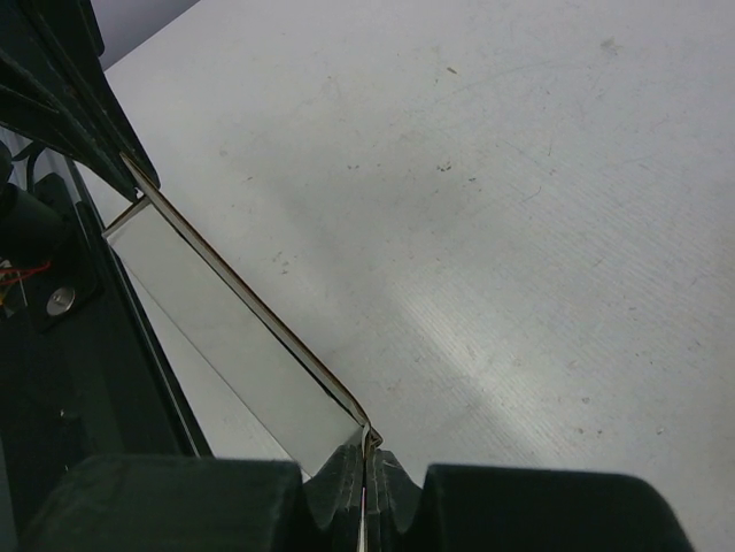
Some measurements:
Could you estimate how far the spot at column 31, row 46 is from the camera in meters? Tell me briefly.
It's roughly 0.151m from the lens.
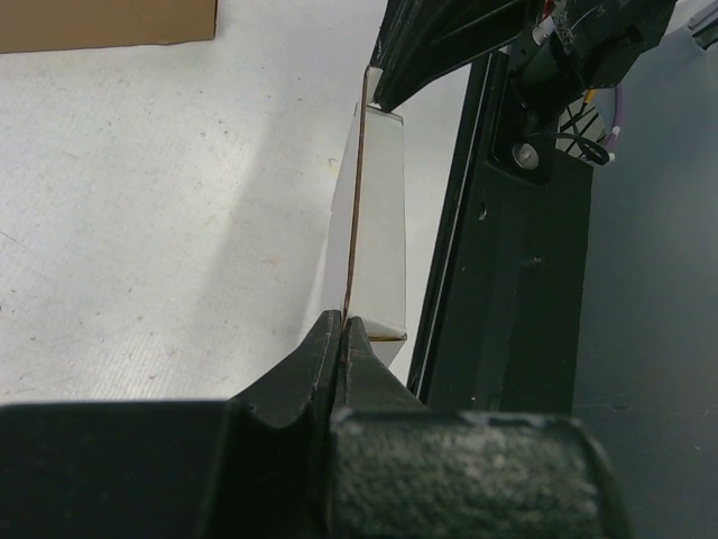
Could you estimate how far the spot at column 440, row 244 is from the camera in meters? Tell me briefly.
It's roughly 0.380m from the lens.
